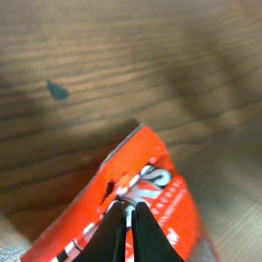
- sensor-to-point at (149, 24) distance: 22 centimetres
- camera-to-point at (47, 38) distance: 16 centimetres
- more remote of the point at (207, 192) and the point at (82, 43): the point at (207, 192)
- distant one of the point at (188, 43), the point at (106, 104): the point at (188, 43)
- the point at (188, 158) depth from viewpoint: 21 centimetres
